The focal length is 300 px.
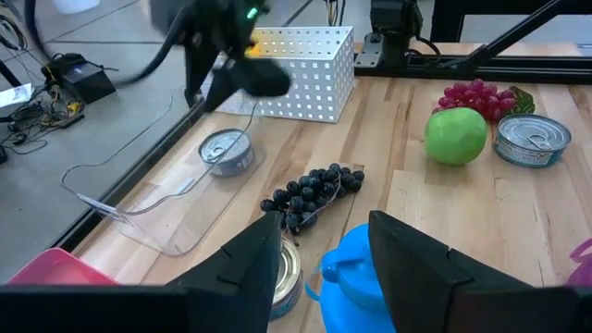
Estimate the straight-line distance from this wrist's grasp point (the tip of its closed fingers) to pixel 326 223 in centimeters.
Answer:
29.1

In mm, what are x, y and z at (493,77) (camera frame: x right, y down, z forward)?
(377, -178, 575)

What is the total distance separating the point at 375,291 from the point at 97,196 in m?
0.47

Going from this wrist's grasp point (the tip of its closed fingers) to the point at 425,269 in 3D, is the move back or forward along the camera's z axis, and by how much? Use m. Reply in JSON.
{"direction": "back", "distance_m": 0.042}

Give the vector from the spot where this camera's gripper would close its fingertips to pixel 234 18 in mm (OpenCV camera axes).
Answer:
(-76, -174, 197)

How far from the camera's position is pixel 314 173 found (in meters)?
0.41

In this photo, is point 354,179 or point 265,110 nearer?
point 354,179

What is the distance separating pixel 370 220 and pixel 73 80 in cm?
343.0

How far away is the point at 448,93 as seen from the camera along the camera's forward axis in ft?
1.64

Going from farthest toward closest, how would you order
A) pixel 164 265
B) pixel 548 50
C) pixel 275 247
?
pixel 548 50
pixel 164 265
pixel 275 247

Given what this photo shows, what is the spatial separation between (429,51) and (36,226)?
2208 millimetres

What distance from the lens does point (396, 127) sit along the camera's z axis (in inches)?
20.50

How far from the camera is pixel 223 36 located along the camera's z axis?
0.32 m

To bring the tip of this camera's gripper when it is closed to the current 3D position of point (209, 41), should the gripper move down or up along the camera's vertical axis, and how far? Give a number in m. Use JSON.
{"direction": "up", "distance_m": 0.151}

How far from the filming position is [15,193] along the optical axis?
6.507 feet

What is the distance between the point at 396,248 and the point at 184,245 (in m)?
0.37

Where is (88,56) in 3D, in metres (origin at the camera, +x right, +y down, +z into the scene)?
(-2.653, -1.416, 3.735)

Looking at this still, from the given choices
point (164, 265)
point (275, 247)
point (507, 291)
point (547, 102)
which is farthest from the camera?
point (547, 102)

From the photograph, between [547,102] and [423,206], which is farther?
[547,102]

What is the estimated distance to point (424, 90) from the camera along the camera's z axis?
59.1 cm

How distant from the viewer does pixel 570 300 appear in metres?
0.04

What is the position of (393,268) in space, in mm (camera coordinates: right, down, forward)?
(27, 28, 84)

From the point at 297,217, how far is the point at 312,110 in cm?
24.8

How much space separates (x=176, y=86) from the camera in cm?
284.5

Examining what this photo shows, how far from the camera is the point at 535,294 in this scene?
1.59 inches

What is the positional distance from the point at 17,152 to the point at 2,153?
0.11 metres

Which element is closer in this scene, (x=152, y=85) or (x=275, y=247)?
(x=275, y=247)
